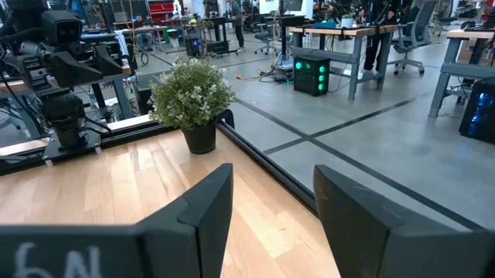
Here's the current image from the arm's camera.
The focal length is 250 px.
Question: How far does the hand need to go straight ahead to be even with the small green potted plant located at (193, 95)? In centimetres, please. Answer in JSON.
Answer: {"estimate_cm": 40.7}

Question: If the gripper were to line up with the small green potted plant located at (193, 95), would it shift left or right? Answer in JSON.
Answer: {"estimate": "left"}

